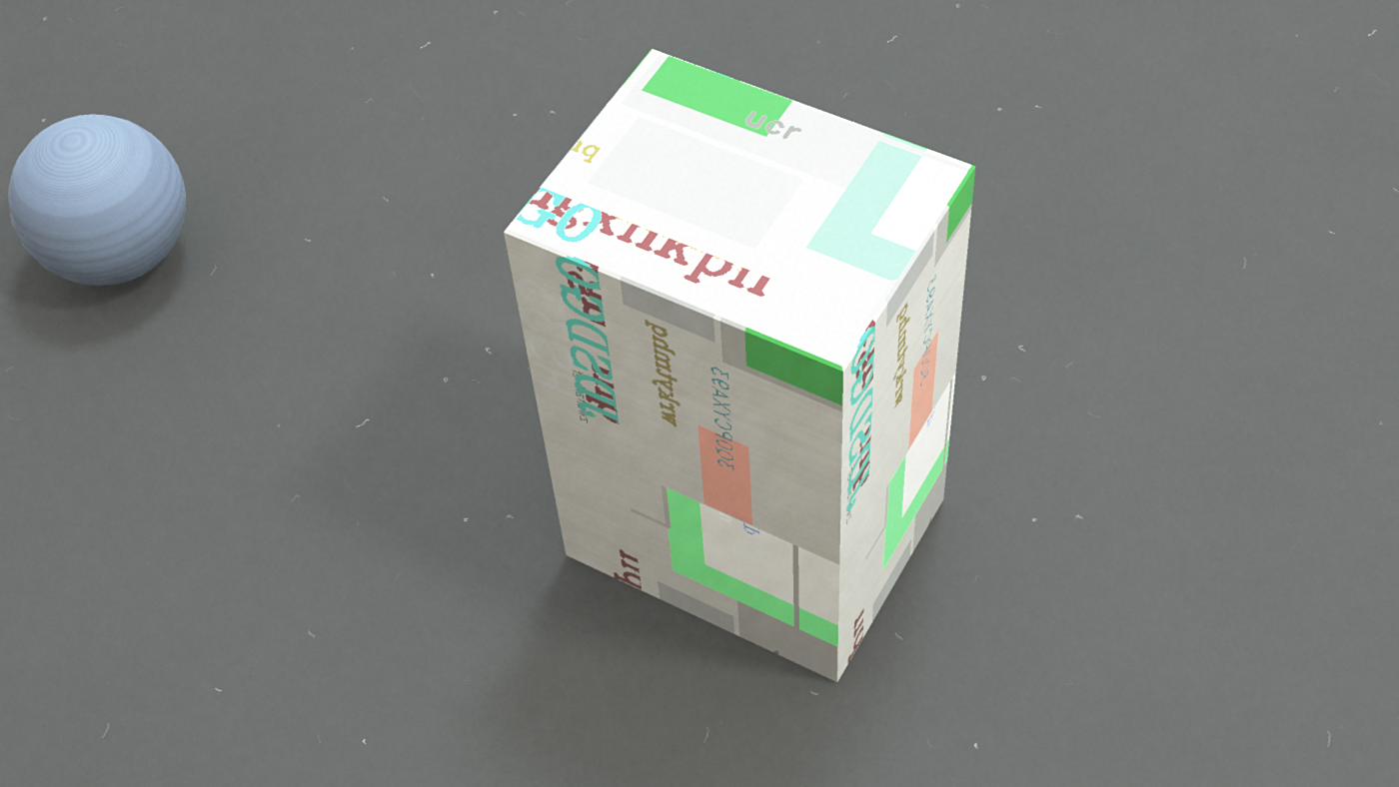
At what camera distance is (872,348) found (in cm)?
45.8

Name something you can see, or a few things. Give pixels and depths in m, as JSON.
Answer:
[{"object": "box", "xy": [744, 353], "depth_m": 0.458}]

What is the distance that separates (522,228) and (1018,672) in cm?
20.2

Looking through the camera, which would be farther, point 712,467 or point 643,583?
point 643,583

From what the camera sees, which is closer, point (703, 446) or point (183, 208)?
point (703, 446)

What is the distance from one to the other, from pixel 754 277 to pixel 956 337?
0.091 meters

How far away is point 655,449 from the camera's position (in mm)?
515

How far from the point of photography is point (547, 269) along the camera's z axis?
47.6 cm

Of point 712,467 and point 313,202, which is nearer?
point 712,467

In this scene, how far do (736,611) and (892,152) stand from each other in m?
0.150

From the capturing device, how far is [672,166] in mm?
483

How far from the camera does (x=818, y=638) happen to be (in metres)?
0.548

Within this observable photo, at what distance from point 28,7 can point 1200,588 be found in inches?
19.26

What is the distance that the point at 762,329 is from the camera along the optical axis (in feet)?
1.479

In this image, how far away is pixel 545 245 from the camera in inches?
18.48

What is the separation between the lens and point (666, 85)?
19.67 inches

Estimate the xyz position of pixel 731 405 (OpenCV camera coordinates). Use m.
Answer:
(0.008, 0.003, 0.479)

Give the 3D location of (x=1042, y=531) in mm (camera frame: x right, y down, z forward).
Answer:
(104, 42, 590)
